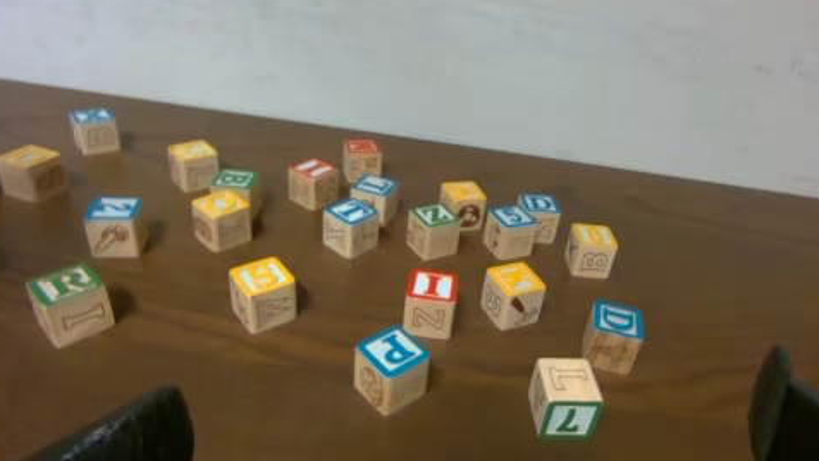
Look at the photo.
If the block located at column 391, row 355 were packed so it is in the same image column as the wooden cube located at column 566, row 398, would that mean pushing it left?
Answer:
no
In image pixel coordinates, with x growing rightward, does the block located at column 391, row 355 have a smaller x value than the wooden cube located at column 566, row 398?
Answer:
yes
